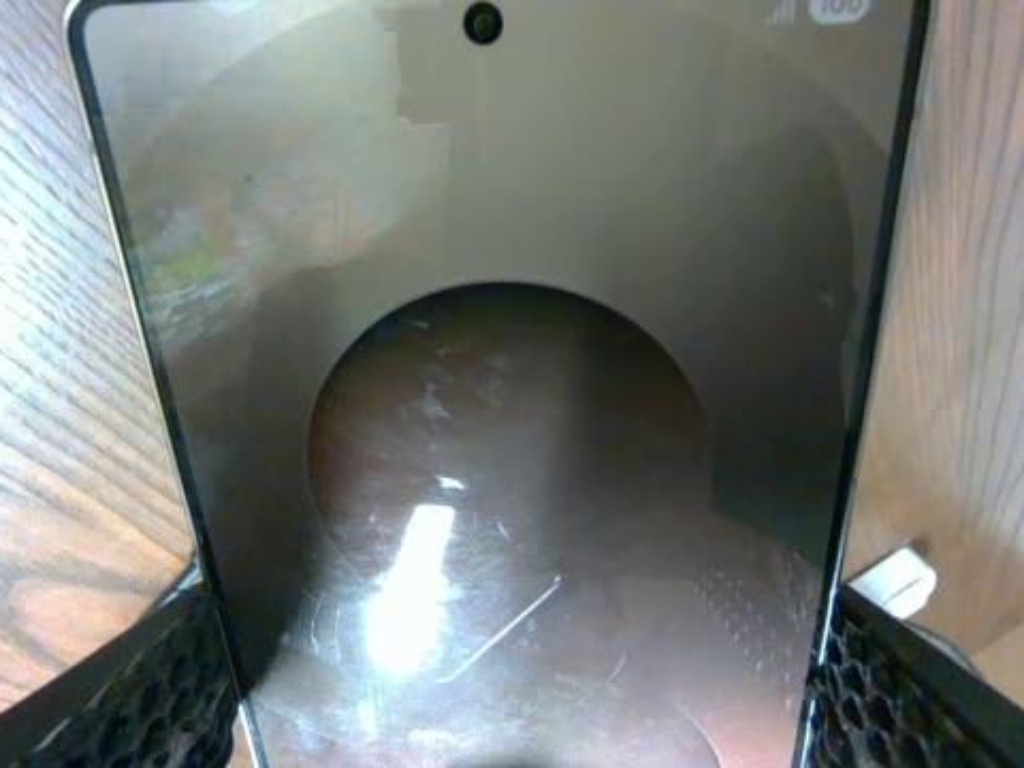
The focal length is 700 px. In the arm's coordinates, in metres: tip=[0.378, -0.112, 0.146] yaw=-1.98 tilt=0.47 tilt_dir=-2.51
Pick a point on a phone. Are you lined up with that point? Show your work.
Phone: at (506, 216)
Spot straight below the gripper: (501, 630)
Offset right in the image ≈ 0.005 m
Offset up in the image ≈ 0.054 m
Image right, in the arm's axes = (cos(yaw), sin(yaw)) = (cos(-1.98), sin(-1.98)) = (-0.398, -0.917)
Image up, in the arm's axes = (-sin(yaw), cos(yaw)) = (0.917, -0.398)
Move = offset right × image right + offset up × image up = 0.005 × (-0.398, -0.917) + 0.054 × (0.917, -0.398) = (0.048, -0.026) m
Target = tip + move = (0.378, -0.112) + (0.048, -0.026) = (0.426, -0.138) m
Length of the move = √(0.048² + (-0.026)²) = 0.055 m
Lined up (within 0.02 m)? 0.055 ≥ 0.02, so no
